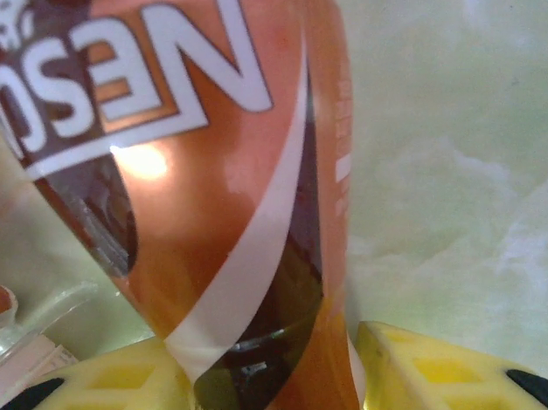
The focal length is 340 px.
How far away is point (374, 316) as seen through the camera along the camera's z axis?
0.093 metres

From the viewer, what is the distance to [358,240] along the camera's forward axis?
9.2 centimetres

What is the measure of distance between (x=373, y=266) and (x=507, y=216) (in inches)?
1.47

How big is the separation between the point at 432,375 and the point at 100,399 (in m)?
0.064

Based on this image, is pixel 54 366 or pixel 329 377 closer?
pixel 329 377

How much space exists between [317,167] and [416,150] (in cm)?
4.8

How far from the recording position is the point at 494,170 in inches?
3.46

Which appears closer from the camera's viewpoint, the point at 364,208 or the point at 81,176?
the point at 81,176

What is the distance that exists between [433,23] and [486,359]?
80mm

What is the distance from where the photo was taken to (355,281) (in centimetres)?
9.3

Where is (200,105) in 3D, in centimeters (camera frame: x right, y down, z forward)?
(-1.0, -1.3, 4.5)

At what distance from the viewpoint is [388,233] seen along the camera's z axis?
91 mm

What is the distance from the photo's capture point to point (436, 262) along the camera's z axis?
9.1 cm

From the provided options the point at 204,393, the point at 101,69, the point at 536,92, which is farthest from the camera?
the point at 536,92

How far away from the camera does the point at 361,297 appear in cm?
9.3

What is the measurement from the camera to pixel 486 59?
8.6 cm

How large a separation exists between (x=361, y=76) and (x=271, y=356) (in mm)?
71

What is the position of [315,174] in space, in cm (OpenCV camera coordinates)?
(0.7, -0.5, 5.3)

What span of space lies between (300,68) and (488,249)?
7.4 cm

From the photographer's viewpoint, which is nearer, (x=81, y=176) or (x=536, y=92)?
(x=81, y=176)

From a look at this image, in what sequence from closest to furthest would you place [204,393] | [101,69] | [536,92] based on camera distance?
[101,69] → [204,393] → [536,92]

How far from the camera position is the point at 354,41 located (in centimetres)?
8.7

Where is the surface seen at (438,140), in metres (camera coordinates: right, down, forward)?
(0.043, -0.017, 0.088)
